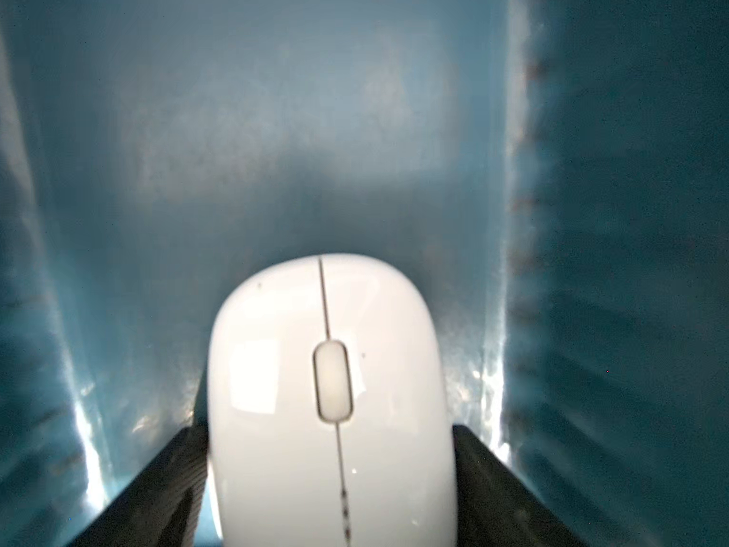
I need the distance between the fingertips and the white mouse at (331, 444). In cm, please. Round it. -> 3 cm
